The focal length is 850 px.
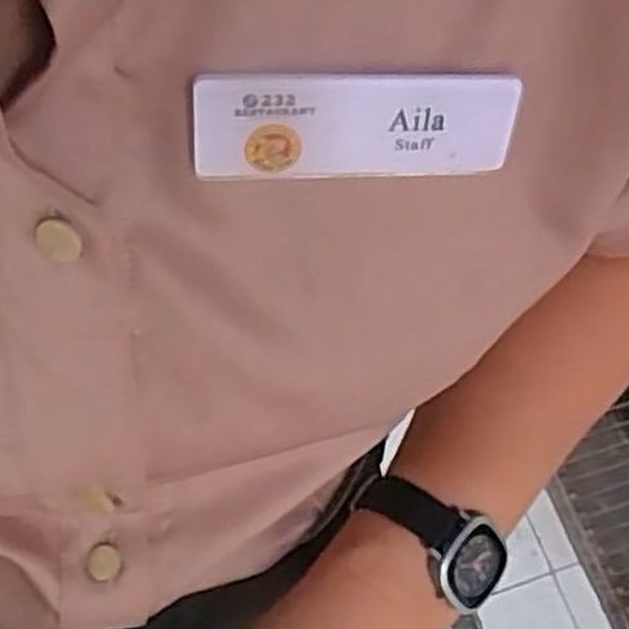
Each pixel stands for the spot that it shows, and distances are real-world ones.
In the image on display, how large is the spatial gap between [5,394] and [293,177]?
0.09 m

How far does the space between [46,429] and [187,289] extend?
5.1 cm

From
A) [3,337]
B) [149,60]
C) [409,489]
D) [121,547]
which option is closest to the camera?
[149,60]

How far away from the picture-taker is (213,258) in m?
0.21

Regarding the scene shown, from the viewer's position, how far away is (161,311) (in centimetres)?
21.4

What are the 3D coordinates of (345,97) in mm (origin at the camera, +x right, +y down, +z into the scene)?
(7, -49, 190)

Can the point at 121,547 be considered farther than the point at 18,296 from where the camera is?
Yes

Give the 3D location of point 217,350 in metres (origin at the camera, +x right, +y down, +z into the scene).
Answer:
(-0.025, 0.009, 0.219)

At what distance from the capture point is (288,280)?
21.5cm

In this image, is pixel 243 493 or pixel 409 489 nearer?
pixel 243 493

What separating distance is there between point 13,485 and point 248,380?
0.219ft

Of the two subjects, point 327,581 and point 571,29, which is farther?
point 327,581

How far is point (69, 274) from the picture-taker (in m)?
0.20

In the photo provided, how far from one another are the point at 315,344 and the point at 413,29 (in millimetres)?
81

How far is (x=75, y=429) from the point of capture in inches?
8.74

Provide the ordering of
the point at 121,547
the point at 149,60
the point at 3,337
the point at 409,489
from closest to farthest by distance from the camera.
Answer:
the point at 149,60, the point at 3,337, the point at 121,547, the point at 409,489

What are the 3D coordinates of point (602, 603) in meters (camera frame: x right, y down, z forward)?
(0.436, 0.437, 1.303)

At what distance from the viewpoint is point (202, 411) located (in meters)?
0.23

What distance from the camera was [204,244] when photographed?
212 mm

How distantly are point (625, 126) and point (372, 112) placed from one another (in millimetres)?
62

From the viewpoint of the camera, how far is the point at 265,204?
21.0 centimetres

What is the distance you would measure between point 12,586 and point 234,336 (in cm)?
14.4

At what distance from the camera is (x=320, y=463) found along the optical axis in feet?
1.02
